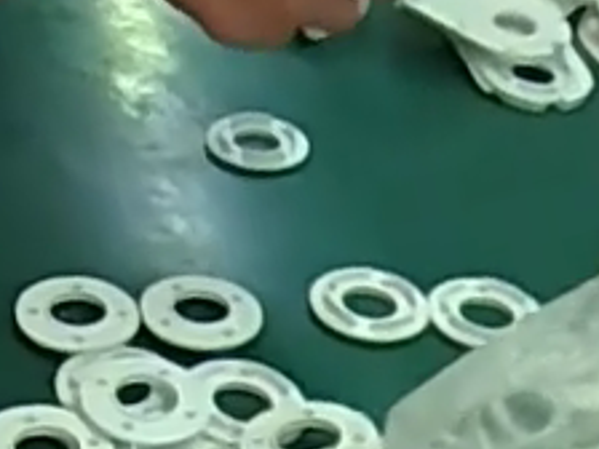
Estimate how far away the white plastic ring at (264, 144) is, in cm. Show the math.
Endpoints: (205, 144), (310, 144)
Physical size ≈ 4.7 cm
Size in pixels = 310 − 205 = 105 px
Focal length ≈ 1550 px
Depth = focal length × physical size ÷ size in pixels = 1550 × 4.7 ÷ 105 = 69.4 cm
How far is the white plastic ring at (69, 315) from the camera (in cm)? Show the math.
Endpoints: (14, 322), (136, 304)
Physical size ≈ 4.5 cm
Size in pixels = √((136 − 14)² + (322 − 304)²) = 123 px
Depth = focal length × physical size ÷ size in pixels = 1550 × 4.5 ÷ 123 = 56.7 cm
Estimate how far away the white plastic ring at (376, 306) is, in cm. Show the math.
Endpoints: (309, 306), (429, 307)
Physical size ≈ 4.6 cm
Size in pixels = √((429 − 309)² + (307 − 306)²) = 120 px
Depth = focal length × physical size ÷ size in pixels = 1550 × 4.6 ÷ 120 = 59.4 cm
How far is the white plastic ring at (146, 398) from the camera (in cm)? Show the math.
Endpoints: (71, 400), (199, 400)
Physical size ≈ 4.3 cm
Size in pixels = 199 − 71 = 128 px
Depth = focal length × physical size ÷ size in pixels = 1550 × 4.3 ÷ 128 = 52.1 cm
